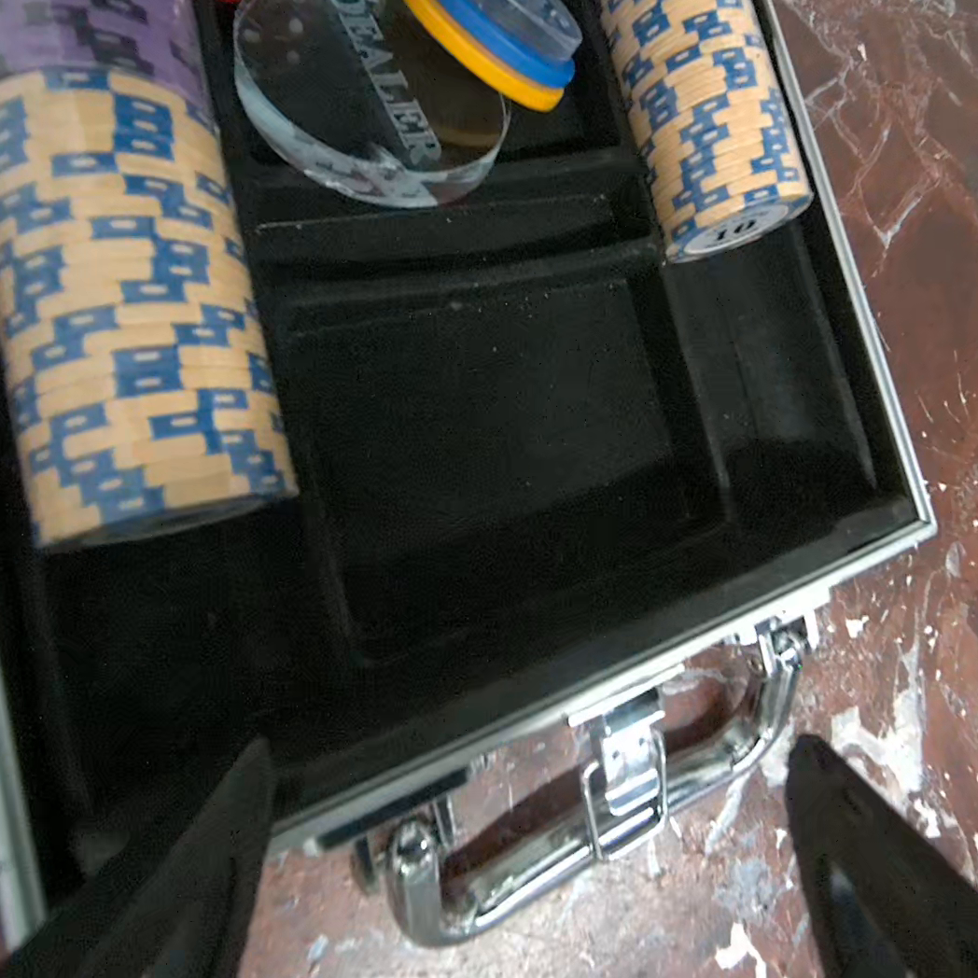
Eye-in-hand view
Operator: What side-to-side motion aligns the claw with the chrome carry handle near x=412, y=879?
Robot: 2.2 cm to the left
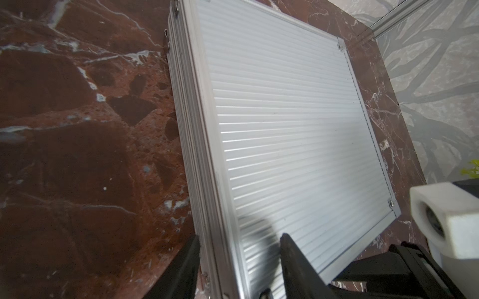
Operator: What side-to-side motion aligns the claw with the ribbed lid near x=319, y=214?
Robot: 5.8 cm to the right
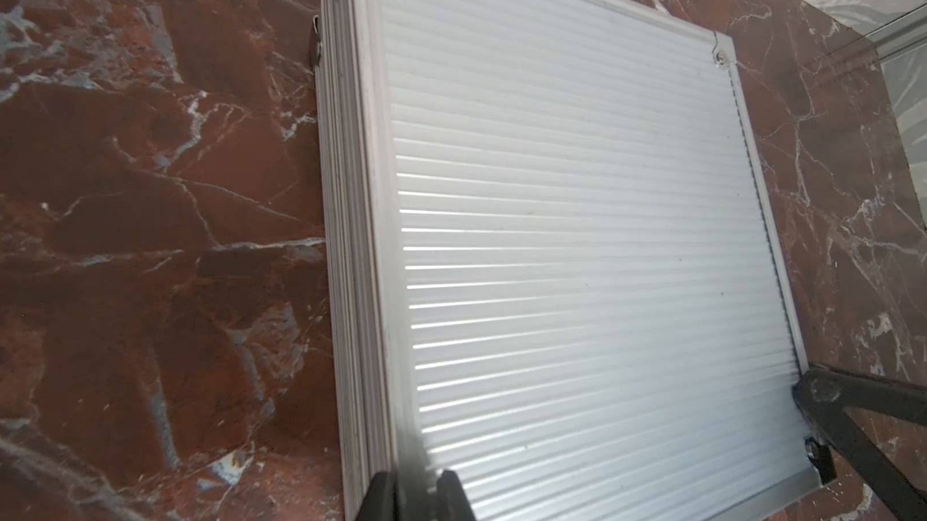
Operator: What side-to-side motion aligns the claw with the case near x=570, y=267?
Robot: 5.3 cm to the right
